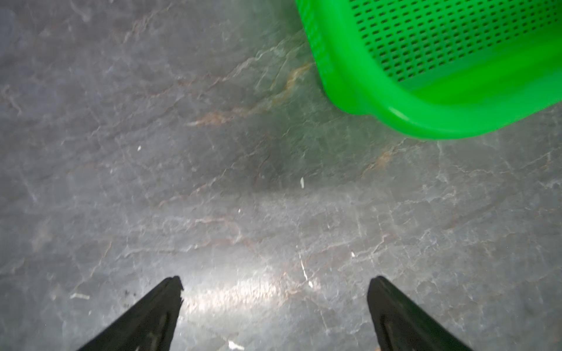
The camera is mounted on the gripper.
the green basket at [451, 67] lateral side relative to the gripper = right
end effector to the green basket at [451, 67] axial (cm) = 16.1
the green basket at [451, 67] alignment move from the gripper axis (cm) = 17.6 to the right, 9.0 up
